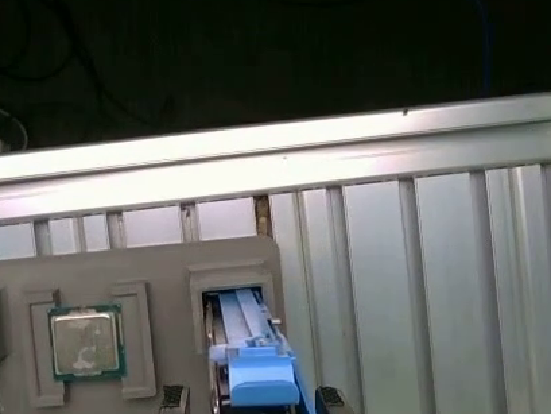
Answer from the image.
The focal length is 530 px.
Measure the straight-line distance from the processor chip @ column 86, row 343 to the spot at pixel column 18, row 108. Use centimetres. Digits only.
94.9
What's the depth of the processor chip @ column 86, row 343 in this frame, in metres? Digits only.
0.259
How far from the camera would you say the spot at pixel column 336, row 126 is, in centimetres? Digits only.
29.1
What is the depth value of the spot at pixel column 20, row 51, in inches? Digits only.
41.4
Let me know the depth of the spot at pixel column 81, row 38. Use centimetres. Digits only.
106.5
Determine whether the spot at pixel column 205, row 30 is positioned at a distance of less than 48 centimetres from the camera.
No.
